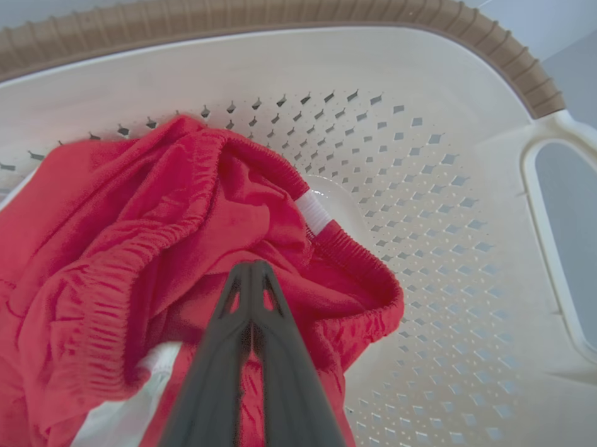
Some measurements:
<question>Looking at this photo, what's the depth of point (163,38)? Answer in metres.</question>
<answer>Around 0.094 m.</answer>
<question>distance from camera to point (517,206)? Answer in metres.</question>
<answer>Around 0.138 m.</answer>
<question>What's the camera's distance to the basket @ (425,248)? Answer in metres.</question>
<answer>Around 0.185 m.</answer>
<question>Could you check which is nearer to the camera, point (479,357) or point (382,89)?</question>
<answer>Point (382,89).</answer>
